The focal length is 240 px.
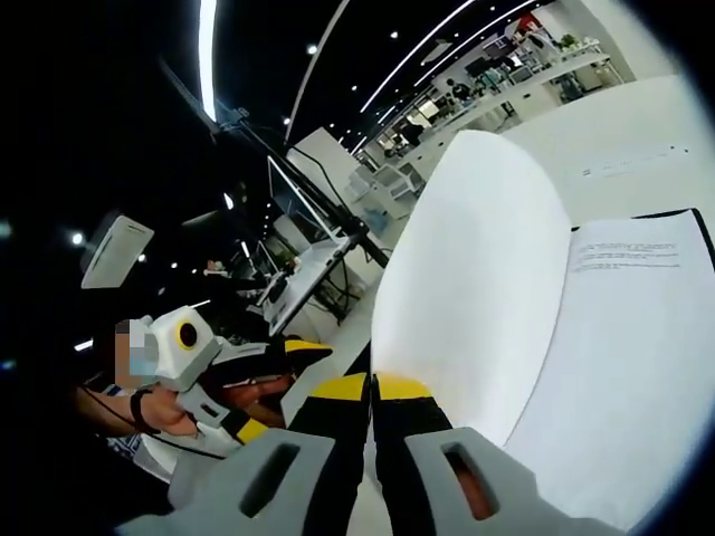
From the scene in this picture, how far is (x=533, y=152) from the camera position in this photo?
41.7 centimetres

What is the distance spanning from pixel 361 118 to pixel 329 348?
5879 mm

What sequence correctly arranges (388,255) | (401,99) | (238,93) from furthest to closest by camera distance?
(401,99) → (238,93) → (388,255)

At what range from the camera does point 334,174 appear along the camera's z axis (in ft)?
13.731

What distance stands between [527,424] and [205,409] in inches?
9.96

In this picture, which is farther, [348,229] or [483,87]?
[483,87]

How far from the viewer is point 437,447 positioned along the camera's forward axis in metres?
0.051

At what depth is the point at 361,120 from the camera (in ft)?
15.660

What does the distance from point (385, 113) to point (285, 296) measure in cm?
568.5

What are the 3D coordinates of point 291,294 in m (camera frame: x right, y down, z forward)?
(-0.188, 0.052, 0.565)

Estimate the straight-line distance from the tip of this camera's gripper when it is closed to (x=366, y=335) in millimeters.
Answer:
295

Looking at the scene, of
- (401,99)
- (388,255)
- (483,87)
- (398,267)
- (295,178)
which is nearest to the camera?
(398,267)

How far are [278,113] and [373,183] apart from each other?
2.047 metres

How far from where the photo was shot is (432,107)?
4432 millimetres

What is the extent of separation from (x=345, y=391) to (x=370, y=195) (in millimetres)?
3991

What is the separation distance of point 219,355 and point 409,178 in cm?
311.9

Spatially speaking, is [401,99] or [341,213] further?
[401,99]

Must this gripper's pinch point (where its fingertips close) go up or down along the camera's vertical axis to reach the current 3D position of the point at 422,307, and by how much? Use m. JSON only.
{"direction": "up", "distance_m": 0.043}

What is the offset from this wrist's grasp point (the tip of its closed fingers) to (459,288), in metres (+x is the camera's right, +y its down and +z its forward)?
(0.048, -0.053, 0.001)

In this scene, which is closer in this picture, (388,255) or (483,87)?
(388,255)

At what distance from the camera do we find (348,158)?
433.4cm

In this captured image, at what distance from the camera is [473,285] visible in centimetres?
12.7

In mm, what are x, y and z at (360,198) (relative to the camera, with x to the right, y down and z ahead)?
(-114, -1333, 4063)

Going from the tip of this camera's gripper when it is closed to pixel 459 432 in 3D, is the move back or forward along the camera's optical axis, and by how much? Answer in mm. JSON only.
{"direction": "back", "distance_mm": 69}

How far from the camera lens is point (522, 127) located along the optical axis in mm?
596

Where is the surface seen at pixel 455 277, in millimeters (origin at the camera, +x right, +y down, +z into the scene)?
(50, 2, 127)

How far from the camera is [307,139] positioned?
4.204 metres
